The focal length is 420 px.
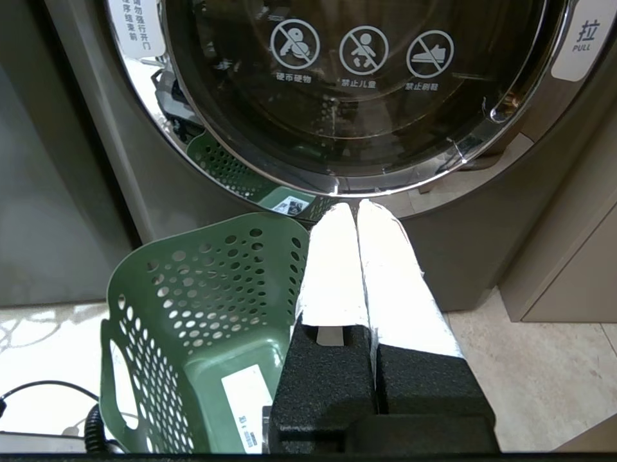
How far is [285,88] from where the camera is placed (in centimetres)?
47.4

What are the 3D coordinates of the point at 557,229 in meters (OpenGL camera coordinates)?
(0.413, 0.003, -0.681)

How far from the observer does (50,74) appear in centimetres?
50.7

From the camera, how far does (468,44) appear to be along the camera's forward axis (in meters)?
0.440

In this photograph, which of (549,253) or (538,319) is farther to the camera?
(538,319)

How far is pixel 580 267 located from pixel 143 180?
71.9cm

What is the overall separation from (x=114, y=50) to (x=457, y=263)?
589mm

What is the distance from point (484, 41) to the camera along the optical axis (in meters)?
0.439

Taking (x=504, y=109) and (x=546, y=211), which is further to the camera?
(x=546, y=211)

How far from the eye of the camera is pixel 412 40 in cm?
43.2

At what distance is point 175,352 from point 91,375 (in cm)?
17.9

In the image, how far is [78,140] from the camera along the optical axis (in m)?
0.573

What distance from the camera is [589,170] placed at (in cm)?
60.2

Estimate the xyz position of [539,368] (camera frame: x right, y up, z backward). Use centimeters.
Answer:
(44.4, -26.5, -78.8)

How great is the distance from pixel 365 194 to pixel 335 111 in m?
0.125

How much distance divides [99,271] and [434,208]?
58.8 cm

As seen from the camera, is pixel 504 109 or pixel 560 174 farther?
pixel 560 174

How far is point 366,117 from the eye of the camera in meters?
0.499

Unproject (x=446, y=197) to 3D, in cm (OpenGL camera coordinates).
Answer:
(19.0, 4.7, -57.4)

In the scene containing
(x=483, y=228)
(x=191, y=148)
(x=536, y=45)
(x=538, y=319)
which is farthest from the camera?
(x=538, y=319)

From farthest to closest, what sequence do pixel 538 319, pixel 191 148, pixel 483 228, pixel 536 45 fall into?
pixel 538 319, pixel 483 228, pixel 191 148, pixel 536 45

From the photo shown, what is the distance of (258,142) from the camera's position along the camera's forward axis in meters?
0.521

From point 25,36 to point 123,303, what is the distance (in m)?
0.326
